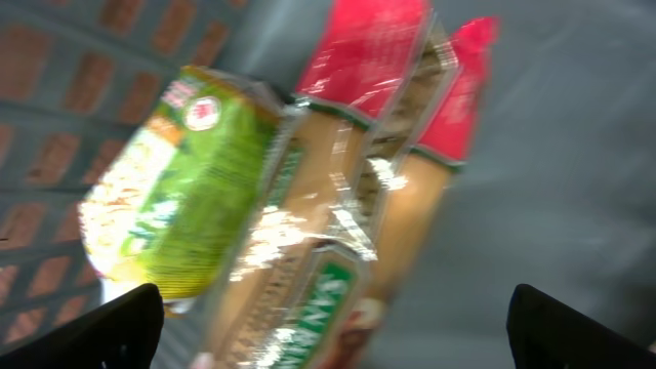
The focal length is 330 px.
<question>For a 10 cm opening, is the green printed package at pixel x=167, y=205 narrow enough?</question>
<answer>Yes</answer>
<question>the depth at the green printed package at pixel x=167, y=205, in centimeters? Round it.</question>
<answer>About 14 cm</answer>
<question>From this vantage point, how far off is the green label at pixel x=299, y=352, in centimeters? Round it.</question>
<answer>About 14 cm</answer>
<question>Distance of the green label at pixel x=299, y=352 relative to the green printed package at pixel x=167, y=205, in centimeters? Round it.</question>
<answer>About 8 cm</answer>
